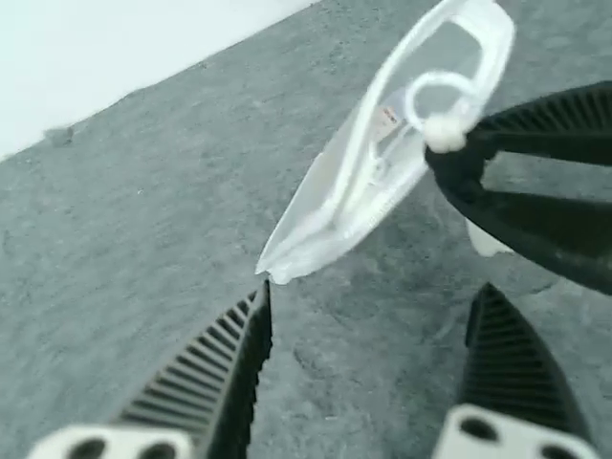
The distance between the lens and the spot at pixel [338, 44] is 18.5 in.
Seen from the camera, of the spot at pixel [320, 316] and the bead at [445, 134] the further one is the spot at pixel [320, 316].
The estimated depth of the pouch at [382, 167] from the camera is 6.9 in.
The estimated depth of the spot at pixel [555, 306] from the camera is 11.2 in.
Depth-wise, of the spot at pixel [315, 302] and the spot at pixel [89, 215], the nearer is the spot at pixel [315, 302].
